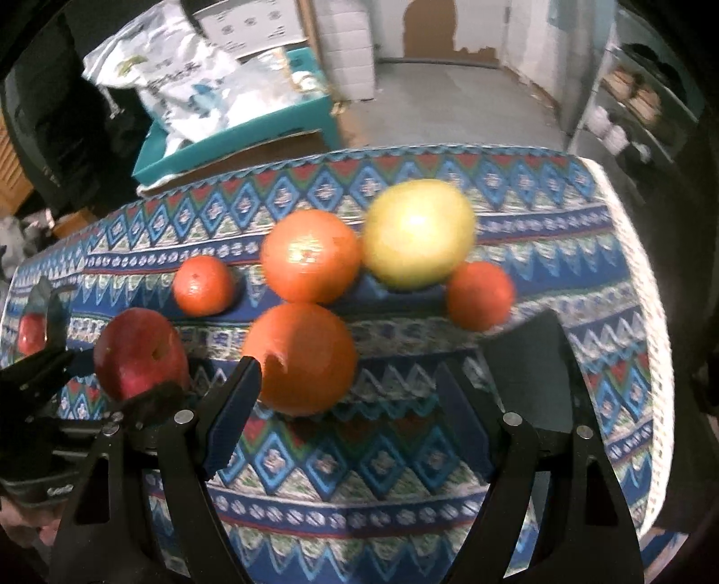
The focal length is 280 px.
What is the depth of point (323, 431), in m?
0.168
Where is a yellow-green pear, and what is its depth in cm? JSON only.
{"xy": [418, 234], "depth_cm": 15.0}
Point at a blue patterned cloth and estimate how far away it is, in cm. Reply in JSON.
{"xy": [360, 485], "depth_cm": 14.8}
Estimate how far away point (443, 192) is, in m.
0.152
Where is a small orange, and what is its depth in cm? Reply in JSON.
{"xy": [479, 297], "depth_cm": 15.1}
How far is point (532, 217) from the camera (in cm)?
19.8
